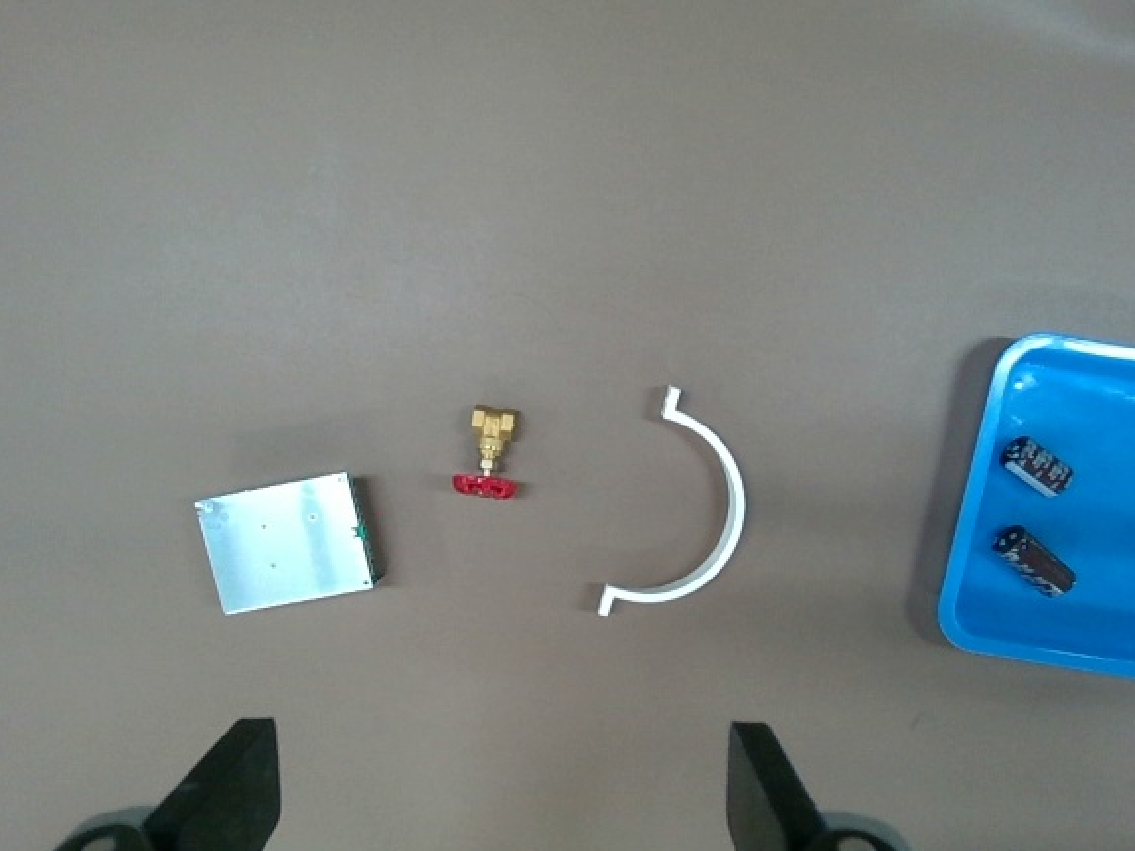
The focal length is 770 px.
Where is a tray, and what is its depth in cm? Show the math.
Position in the image: (1094, 401)
Endpoints: (1053, 664), (1107, 345)
Apparent span = √((1107 − 1053)² + (664 − 345)²) = 324 px
Real span ≈ 26.2 cm
Depth = focal length × real span / apparent span = 770 × 26.2 / 324 = 62.3 cm
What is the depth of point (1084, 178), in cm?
60.4
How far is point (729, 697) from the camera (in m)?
0.67
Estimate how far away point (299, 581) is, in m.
0.63
